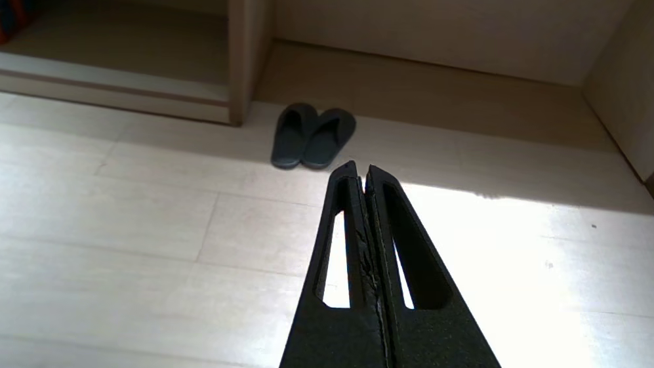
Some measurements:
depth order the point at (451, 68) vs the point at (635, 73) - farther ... The point at (451, 68)
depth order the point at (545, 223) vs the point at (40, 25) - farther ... The point at (40, 25)
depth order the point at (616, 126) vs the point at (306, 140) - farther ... The point at (616, 126)
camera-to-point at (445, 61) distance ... 5.1 feet
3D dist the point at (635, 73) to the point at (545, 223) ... 2.1 feet
